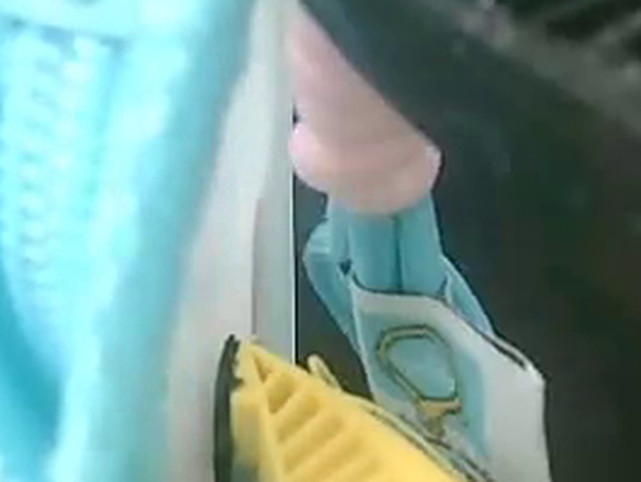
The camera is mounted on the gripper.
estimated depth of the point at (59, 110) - 8 cm
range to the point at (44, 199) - 8 cm
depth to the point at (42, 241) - 8 cm
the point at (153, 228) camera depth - 8 cm
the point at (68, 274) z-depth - 8 cm
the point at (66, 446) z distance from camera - 8 cm
